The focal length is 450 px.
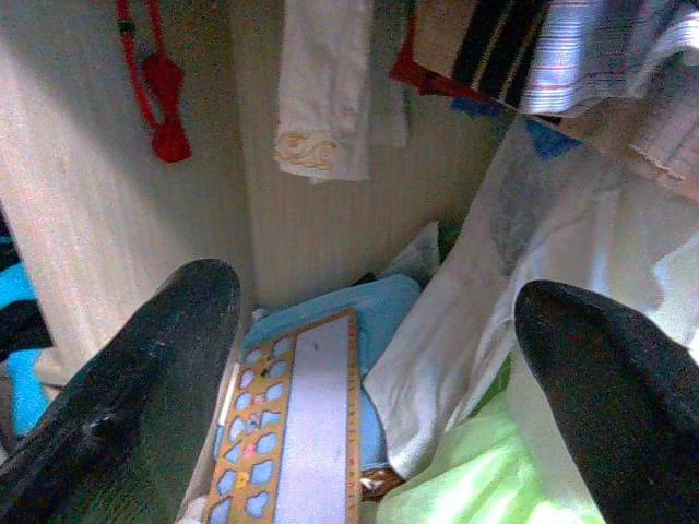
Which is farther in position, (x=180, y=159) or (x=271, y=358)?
(x=271, y=358)

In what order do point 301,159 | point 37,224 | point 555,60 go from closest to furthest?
point 555,60
point 37,224
point 301,159

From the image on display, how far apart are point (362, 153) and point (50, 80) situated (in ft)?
0.92

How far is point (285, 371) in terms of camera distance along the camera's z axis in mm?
631

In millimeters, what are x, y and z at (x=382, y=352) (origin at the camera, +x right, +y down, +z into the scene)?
(40, 122, 597)

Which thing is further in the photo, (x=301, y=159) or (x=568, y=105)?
(x=301, y=159)

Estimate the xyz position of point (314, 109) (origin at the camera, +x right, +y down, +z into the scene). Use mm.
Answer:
(-39, -153, 444)

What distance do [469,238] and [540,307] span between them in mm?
460

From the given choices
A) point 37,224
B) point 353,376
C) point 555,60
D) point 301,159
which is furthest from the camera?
point 353,376

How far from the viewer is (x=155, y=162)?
449 millimetres

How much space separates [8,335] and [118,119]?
227mm

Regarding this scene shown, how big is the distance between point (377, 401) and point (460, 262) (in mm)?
200

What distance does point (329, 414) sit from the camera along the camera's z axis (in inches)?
21.55

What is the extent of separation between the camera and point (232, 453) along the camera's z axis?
56.8 centimetres

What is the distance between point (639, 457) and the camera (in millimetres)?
63

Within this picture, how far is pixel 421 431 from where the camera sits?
1.524ft

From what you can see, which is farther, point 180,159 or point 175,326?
point 180,159

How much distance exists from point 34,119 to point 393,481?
1.493ft

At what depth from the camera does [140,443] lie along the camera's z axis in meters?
0.06

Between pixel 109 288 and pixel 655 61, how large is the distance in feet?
1.38

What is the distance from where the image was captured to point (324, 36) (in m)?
0.42

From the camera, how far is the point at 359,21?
0.41 metres

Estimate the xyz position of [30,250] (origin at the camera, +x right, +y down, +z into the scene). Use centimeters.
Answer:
(-24.8, -0.9, 33.9)
